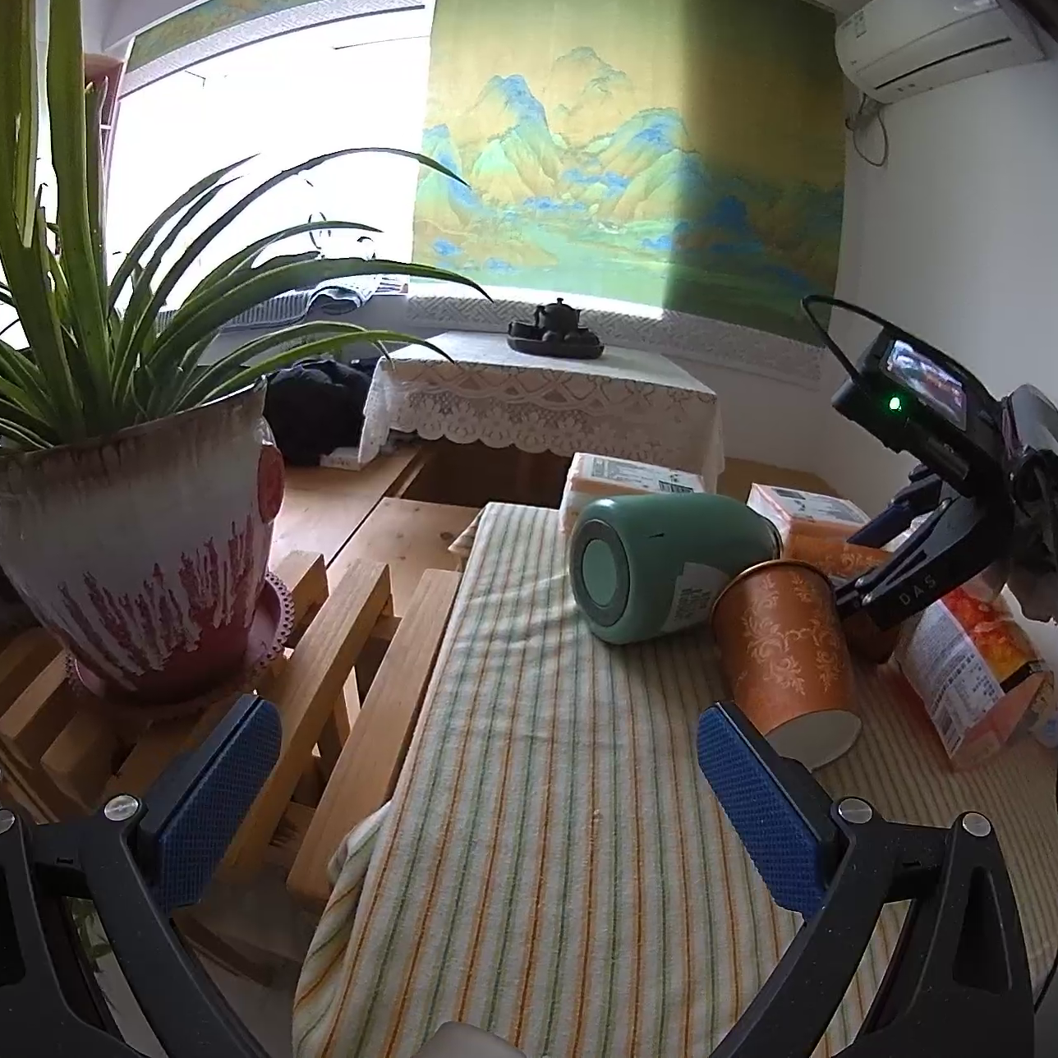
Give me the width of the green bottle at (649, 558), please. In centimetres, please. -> 7cm
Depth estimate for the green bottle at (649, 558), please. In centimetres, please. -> 23cm
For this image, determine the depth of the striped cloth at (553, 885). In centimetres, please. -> 15cm
